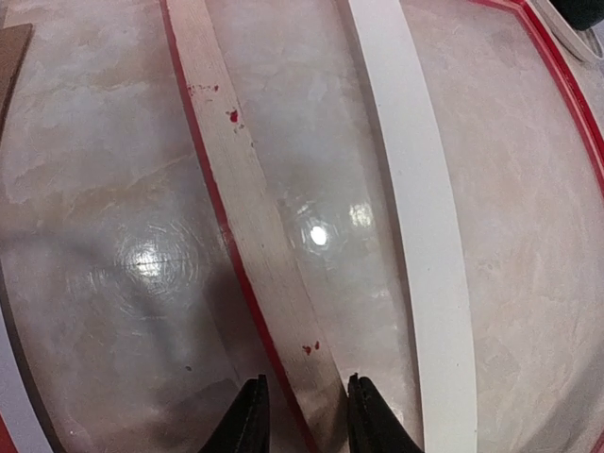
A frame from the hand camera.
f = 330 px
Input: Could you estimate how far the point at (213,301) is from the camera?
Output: 107 mm
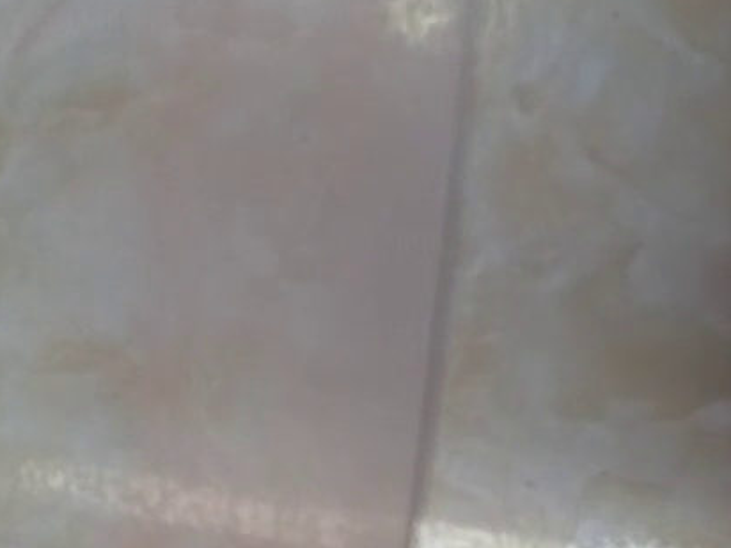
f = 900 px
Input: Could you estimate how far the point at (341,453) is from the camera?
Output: 167 mm
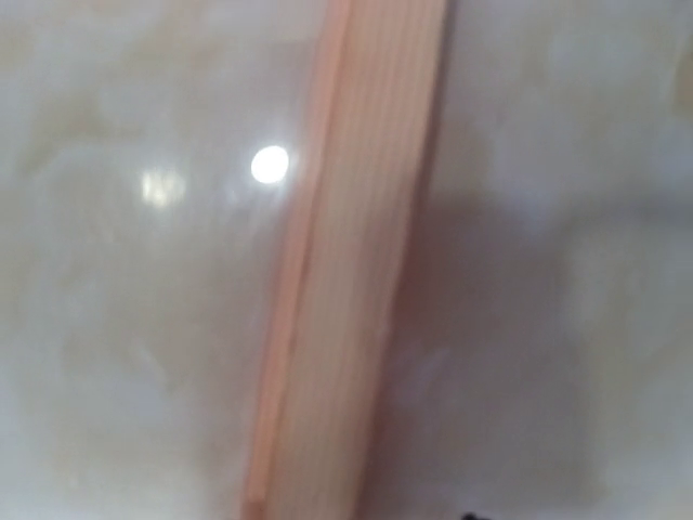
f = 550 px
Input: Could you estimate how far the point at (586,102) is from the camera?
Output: 110 mm
